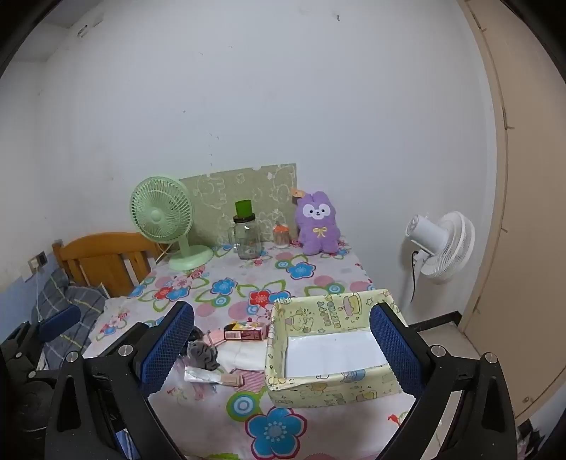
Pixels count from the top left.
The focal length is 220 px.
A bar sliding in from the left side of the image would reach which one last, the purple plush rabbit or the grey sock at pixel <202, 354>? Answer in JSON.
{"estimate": "the purple plush rabbit"}

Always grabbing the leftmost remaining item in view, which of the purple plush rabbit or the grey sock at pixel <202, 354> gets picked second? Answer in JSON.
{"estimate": "the purple plush rabbit"}

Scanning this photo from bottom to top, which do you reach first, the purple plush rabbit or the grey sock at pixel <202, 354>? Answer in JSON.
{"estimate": "the grey sock"}

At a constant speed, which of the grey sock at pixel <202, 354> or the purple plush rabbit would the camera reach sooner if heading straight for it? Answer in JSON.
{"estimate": "the grey sock"}

